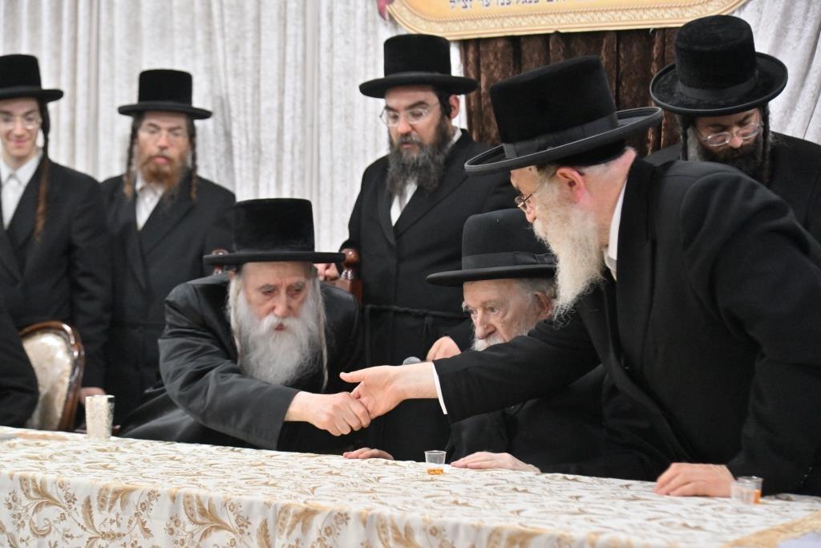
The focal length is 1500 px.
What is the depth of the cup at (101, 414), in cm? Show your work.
Endpoints: (99, 394), (99, 439)
Actual size ≈ 11.2 cm
Apparent size = 439 − 394 = 45 px
Depth = focal length × actual size ÷ apparent size = 1500 × 11.2 ÷ 45 = 373.3 cm
